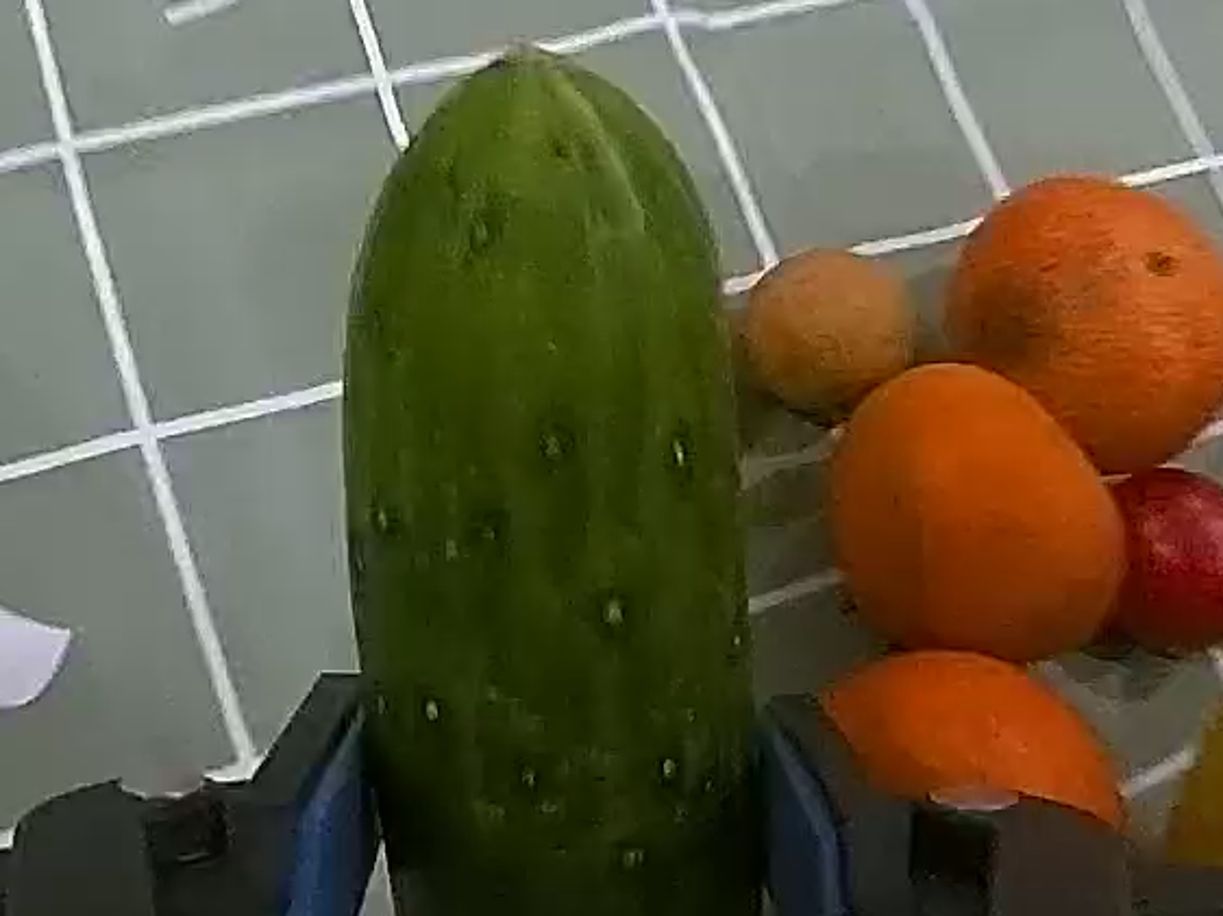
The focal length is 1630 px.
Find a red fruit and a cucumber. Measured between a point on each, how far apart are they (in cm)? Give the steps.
Red fruit: pixel (1197, 579), depth ≈ 23.0 cm
Cucumber: pixel (545, 462), depth ≈ 11.8 cm
Offset in the image plane ≈ 9.9 cm
Depth offset = 23.0 − 11.8 = 11.2 cm
Distance = √(offset in the image plane² + depth offset²) = √(9.9² + 11.2²) = 14.9 cm
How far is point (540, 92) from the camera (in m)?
0.126
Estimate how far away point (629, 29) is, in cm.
26.7
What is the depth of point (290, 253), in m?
0.235
